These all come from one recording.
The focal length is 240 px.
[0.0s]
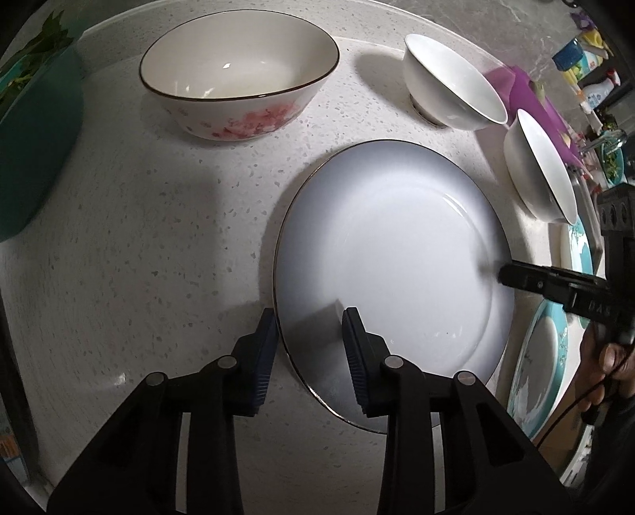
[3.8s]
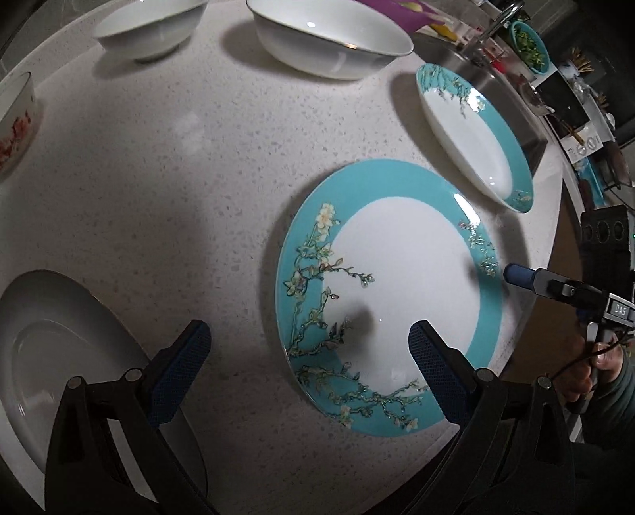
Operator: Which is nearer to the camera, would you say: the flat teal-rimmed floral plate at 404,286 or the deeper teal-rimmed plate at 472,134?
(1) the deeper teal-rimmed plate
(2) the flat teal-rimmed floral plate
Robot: 2
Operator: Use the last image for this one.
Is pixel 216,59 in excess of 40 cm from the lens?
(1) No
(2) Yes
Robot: 1
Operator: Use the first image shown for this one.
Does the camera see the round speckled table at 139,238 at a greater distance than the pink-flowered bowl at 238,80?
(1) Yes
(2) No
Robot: 2
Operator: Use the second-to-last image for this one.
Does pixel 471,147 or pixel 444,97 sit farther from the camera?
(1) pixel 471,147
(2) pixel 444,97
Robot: 1
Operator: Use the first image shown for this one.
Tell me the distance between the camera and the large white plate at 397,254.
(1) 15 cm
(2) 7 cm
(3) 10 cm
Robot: 1
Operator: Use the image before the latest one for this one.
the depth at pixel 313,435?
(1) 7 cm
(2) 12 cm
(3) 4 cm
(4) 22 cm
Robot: 2
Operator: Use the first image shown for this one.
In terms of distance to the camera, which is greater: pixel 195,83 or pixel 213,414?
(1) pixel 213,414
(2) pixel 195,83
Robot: 2
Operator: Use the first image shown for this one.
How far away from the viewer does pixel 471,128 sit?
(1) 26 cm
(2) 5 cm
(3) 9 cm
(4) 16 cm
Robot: 4
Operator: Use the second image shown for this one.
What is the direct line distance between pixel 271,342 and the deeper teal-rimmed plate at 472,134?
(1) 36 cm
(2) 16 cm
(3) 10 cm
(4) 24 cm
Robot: 1
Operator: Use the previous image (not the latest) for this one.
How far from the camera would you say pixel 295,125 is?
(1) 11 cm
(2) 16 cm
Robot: 2
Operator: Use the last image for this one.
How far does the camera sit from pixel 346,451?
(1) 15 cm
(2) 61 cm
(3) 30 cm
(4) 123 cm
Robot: 1
